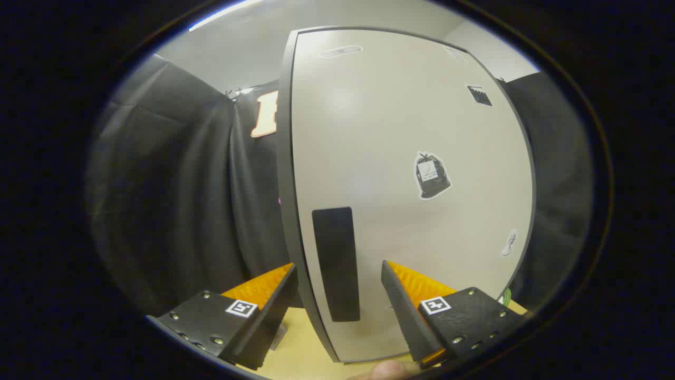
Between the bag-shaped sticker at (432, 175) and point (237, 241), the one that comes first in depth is the bag-shaped sticker at (432, 175).
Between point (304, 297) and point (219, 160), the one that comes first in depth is point (304, 297).
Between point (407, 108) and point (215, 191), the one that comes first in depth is point (407, 108).
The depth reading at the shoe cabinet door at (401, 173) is 0.157 metres.
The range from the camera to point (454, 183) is 0.156 metres.
